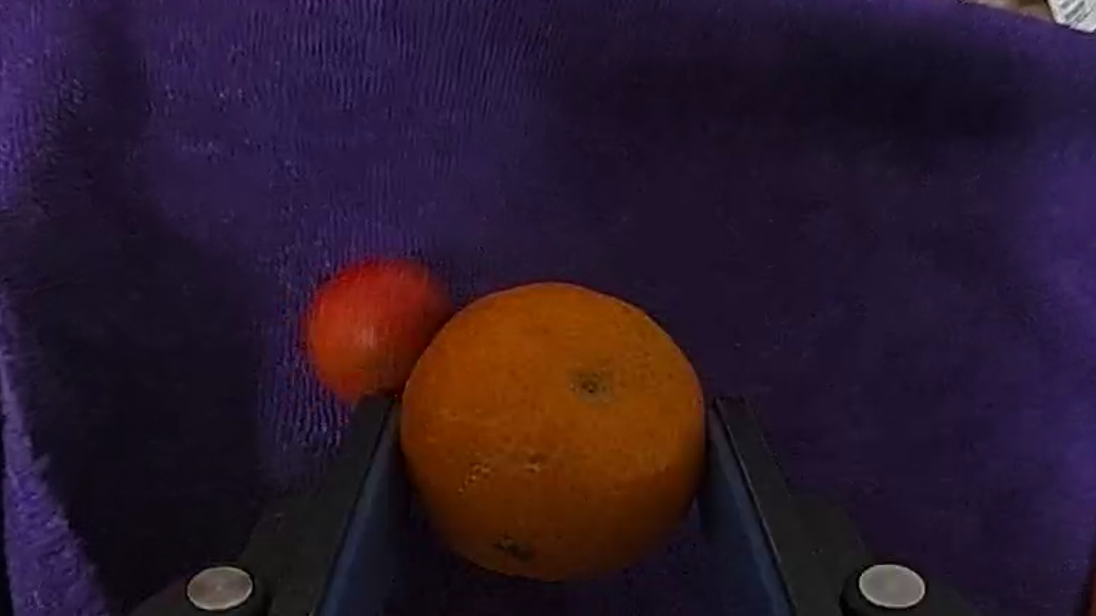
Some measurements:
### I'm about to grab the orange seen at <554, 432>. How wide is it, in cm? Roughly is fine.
4 cm.

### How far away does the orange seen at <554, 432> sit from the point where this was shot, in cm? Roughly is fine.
10 cm.

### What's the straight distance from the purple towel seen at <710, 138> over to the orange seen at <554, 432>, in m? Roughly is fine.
0.08 m.

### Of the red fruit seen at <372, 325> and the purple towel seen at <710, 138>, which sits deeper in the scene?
The purple towel.

